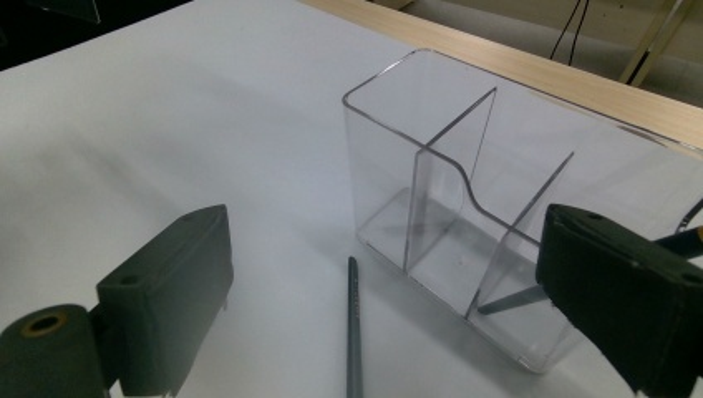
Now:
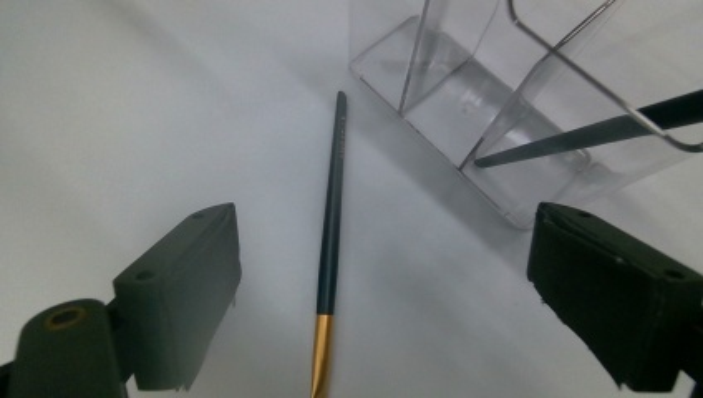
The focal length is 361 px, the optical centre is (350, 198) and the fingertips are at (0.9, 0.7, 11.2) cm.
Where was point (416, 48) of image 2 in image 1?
[411, 213]
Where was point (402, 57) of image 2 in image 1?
[400, 222]
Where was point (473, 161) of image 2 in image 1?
[476, 309]
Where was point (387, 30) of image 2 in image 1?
[384, 201]
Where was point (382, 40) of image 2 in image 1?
[381, 210]
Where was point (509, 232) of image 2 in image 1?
[525, 377]
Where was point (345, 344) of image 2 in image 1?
out of view
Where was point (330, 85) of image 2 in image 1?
[341, 252]
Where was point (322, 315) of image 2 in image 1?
out of view
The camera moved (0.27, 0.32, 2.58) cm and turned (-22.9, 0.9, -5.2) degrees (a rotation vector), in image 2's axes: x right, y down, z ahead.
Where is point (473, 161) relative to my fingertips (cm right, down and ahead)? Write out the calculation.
Same point in image 1: (476, 309)
Lens distortion: small
With the camera's turn undone = (476, 309) rotated by (22.9, -0.9, 5.2) degrees = (461, 171)
Parallax in x = 461 − 473 = -12 px
Pixels from centre = 461 − 350 = 111 px
Depth = (focal length × move right − pixels from centre × move ahead) / parallax = (361 × 0.27 − 111 × 2.58) / (-12) = (97.47 − 286.38) / (-12) = -188.91 / (-12) = 15.7 cm
Right of the camera = (x − centre x) × depth / focal length = (473 − 350) × 15.7 / 361 = 5.3 cm
Down from the camera = (y − centre y) × depth / focal length = (161 − 198) × 15.7 / 361 = -1.6 cm
Offset = (right, down, depth) − fingertips = (5.3, -1.6, 15.7) − (0.9, 0.7, 11.2) = (4.4, -2.3, 4.5) cm
If I closed now, would that point be between the fingertips? no
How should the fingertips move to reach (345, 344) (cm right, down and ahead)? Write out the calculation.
Same point in image 1: out of view, so can't triangulate
Depth by eye ≈ 15.1 cm
Right of the camera = (x − centre x) × depth / focal length = (345 − 350) × 15.1 / 361 = -0.2 cm
Down from the camera = (y − centre y) × depth / focal length = (344 − 198) × 15.1 / 361 = 6.1 cm
Offset = (right, down, depth) − fingertips = (-0.2, 6.1, 15.1) − (0.9, 0.7, 11.2) = (-1.1, 5.4, 3.9) cm
If I closed now, would that point be between the fingertips? no
